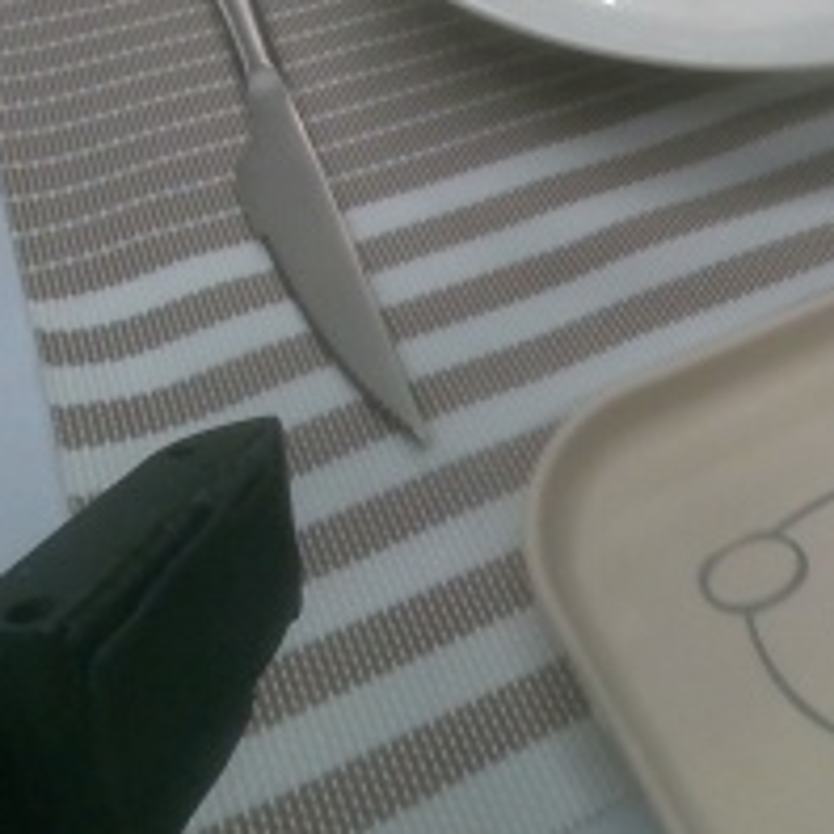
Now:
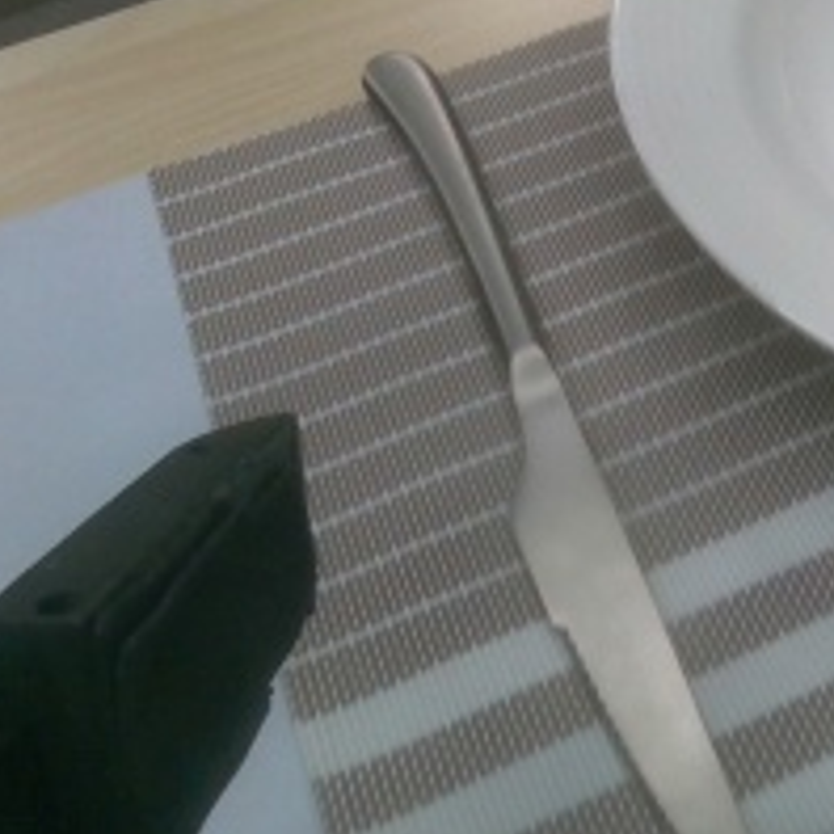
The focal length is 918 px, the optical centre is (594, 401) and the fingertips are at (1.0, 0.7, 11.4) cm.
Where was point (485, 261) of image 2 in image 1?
[239, 22]
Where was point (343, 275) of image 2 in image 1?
[118, 36]
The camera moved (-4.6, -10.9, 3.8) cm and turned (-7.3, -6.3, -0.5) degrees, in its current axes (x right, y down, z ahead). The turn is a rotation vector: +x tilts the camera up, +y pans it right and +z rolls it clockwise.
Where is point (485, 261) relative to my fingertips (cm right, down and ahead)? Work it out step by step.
In image 1: (239, 22)
Lens distortion: small
With the camera's turn undone = (239, 22) rotated by (7.3, 6.3, 0.5) degrees = (336, -109)
Parallax in y = -109 - 261 = -370 px
Pixels from centre = -109 - 401 = -510 px
Depth = (focal length · move down - pixels from centre · move ahead) / parallax = (918 · (-10.9) - (-510) · 3.8) / (-370) = (-10006.2 - (-1938)) / (-370) = -8068.2 / (-370) = 21.8 cm
Right of the camera = (x - centre x) · depth / focal length = (485 - 594) · 21.8 / 918 = -2.6 cm
Down from the camera = (y - centre y) · depth / focal length = (261 - 401) · 21.8 / 918 = -3.3 cm
From the fingertips = (right, down, depth) - fingertips = (-2.6, -3.3, 21.8) - (1.0, 0.7, 11.4) = (-3.6, -4.0, 10.4) cm
Would closing now pinch that exact spot? no
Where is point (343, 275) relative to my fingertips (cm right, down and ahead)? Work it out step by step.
In image 1: (118, 36)
Lens distortion: small
With the camera's turn undone = (118, 36) rotated by (7.3, 6.3, 0.5) degrees = (219, -89)
Parallax in y = -89 - 275 = -364 px
Pixels from centre = -89 - 401 = -490 px
Depth = (focal length · move down - pixels from centre · move ahead) / parallax = (918 · (-10.9) - (-490) · 3.8) / (-364) = (-10006.2 - (-1862)) / (-364) = -8144.2 / (-364) = 22.4 cm
Right of the camera = (x - centre x) · depth / focal length = (343 - 594) · 22.4 / 918 = -6.1 cm
Down from the camera = (y - centre y) · depth / focal length = (275 - 401) · 22.4 / 918 = -3.1 cm
From the fingertips = (right, down, depth) - fingertips = (-6.1, -3.1, 22.4) - (1.0, 0.7, 11.4) = (-7.1, -3.8, 11.0) cm
Would closing now pinch that exact spot? no
